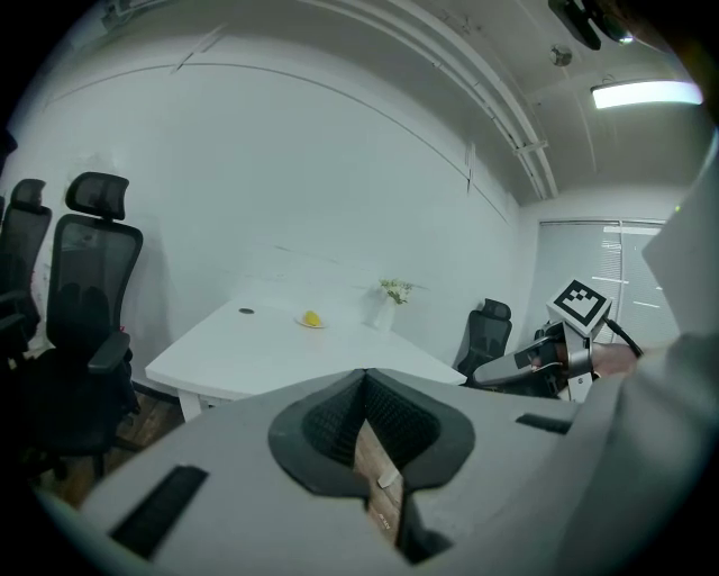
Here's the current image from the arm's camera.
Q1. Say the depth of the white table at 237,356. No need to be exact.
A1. ~0.36 meters

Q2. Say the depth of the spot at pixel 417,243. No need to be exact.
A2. ~1.13 meters

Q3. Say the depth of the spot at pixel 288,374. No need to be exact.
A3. ~0.37 meters

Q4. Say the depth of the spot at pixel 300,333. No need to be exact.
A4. ~0.64 meters

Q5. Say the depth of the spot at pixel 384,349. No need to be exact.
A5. ~0.70 meters

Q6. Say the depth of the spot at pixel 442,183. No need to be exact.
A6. ~1.15 meters

